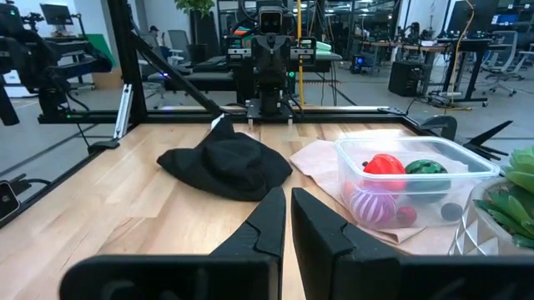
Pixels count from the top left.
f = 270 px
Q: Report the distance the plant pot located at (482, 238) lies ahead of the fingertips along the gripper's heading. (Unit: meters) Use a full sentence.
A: Moving straight along its axis, the tool tip reaches the level of the plant pot located at (482, 238) after 0.043m.
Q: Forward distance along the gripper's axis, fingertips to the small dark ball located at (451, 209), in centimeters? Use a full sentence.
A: The forward offset of the small dark ball located at (451, 209) from the gripper's fingertips along the approach axis is 17.9cm.
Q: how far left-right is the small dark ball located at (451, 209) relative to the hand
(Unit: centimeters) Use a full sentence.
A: The left/right displacement of the small dark ball located at (451, 209) relative to the tool tip is 20.8cm right.
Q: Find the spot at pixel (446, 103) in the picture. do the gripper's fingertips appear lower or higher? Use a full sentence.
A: The gripper's fingertips are lower in the picture.
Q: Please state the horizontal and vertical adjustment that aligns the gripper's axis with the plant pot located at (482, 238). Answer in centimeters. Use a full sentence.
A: Aligning the claw with the plant pot located at (482, 238) in the gripper frame takes 12.4cm right and 5.3cm down.
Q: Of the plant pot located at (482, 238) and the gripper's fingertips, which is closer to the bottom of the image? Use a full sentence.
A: The plant pot located at (482, 238) is nearer the bottom of the image than the gripper's fingertips.
